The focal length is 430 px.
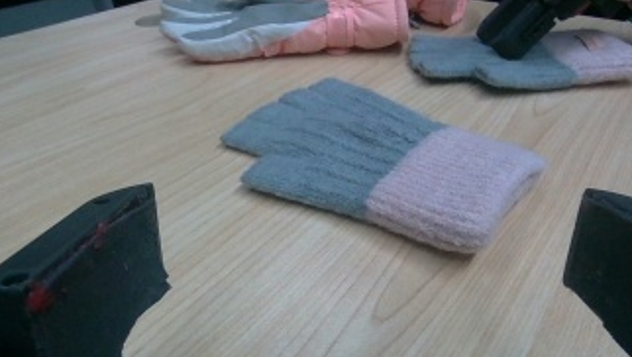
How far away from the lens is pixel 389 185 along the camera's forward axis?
0.190 metres

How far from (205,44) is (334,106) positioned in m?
0.139

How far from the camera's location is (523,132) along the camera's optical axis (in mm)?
249

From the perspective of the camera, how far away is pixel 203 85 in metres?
0.319

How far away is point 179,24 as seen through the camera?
0.358m

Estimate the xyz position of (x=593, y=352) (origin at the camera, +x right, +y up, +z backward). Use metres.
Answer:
(0.091, -0.057, -0.136)

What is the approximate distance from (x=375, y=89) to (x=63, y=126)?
0.683 ft

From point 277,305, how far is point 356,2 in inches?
10.56

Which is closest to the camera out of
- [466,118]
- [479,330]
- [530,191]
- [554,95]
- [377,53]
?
[479,330]

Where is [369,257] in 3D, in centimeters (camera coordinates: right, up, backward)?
(2.2, -3.3, -17.3)

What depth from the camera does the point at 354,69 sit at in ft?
1.090

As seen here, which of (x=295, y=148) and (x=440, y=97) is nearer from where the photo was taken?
(x=295, y=148)

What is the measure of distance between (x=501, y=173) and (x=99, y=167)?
0.206 metres

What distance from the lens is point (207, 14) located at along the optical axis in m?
0.379

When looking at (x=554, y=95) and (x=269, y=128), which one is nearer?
(x=269, y=128)

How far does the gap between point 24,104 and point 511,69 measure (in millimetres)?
342

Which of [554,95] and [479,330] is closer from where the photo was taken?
[479,330]

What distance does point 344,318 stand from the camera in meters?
0.150

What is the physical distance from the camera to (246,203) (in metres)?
0.205

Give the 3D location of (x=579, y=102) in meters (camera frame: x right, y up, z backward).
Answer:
(0.173, 0.050, -0.276)

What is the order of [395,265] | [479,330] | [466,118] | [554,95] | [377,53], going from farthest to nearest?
[377,53], [554,95], [466,118], [395,265], [479,330]

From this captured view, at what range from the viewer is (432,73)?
30.4 centimetres
